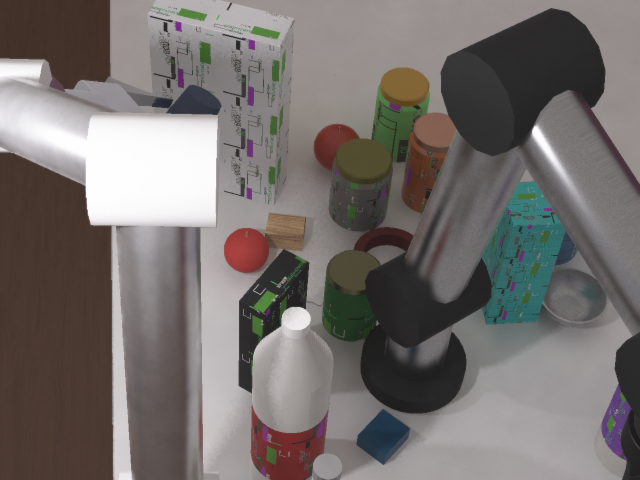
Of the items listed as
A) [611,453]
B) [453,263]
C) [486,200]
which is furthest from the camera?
[611,453]

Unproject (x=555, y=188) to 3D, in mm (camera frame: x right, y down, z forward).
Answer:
(213, -46, 1108)

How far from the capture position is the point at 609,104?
1.962m

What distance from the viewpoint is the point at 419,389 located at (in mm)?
1555

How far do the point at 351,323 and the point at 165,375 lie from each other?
48.2cm

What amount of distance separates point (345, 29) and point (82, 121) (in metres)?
1.004

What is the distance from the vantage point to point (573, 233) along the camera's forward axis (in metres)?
1.113

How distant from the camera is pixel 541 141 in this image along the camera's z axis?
110.5cm

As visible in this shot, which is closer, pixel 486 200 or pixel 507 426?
pixel 486 200

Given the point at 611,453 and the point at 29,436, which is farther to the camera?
the point at 29,436

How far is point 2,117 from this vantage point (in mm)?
1202

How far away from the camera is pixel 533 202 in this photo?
153.6 cm

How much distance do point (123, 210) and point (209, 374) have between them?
1.961 ft

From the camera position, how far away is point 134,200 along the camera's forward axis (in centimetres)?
102.4

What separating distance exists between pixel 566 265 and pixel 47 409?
1.224 metres

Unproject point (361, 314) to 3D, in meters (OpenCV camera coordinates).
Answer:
(0.054, 0.096, 1.590)

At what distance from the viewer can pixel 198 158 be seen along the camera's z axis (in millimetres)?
1019
